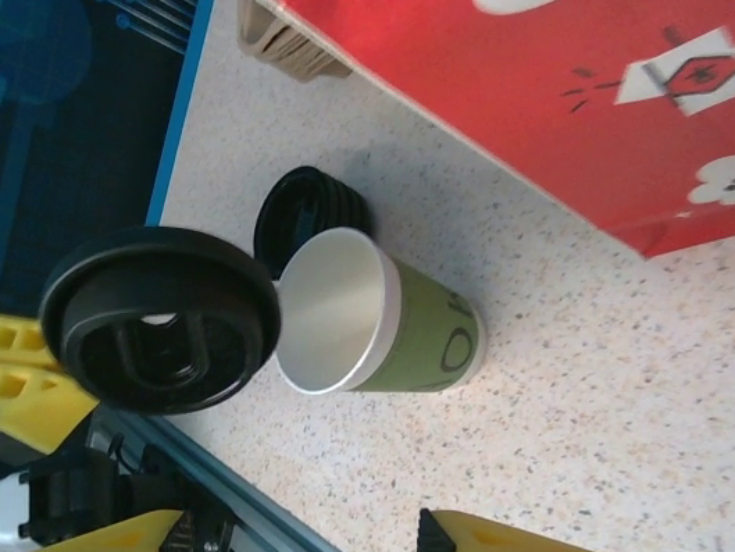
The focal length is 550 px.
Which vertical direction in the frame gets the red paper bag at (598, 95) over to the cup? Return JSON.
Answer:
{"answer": "down"}
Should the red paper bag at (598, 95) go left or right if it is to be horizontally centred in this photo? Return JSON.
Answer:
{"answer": "left"}
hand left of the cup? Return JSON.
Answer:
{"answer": true}
